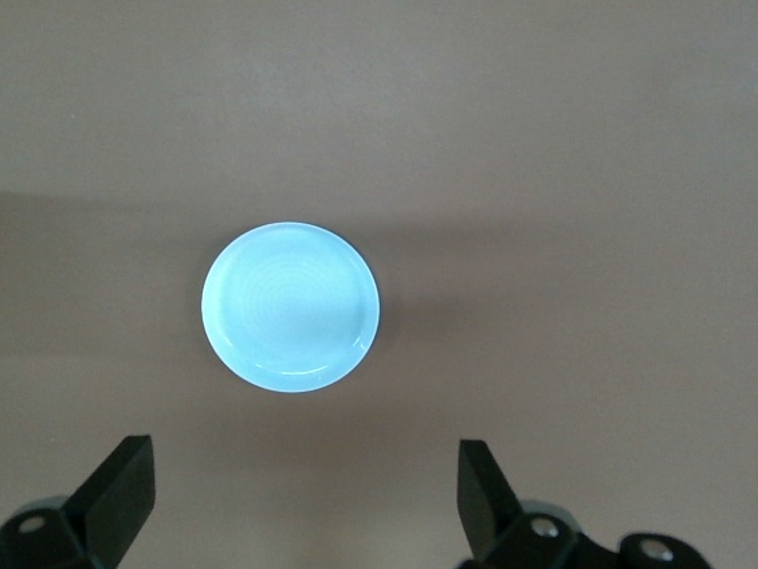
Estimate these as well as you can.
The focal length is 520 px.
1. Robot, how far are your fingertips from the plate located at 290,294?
15.6 in
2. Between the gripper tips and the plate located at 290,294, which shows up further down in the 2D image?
the gripper tips
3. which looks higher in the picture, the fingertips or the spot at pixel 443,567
the fingertips
